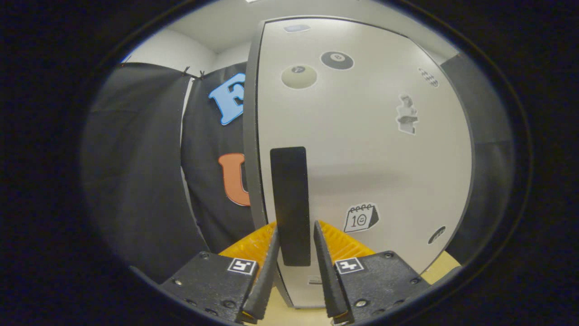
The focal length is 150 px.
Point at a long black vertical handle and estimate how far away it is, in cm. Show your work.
Position in the image: (298, 234)
Endpoints: (275, 208), (308, 205)
Size in pixels = sqrt((308 - 275)**2 + (208 - 205)**2) = 33 px
Actual size ~ 2.9 cm
Depth = focal length * actual size / size in pixels = 150 * 2.9 / 33 = 13.2 cm
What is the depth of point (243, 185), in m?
0.801
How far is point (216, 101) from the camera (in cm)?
79.6
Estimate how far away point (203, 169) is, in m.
0.862
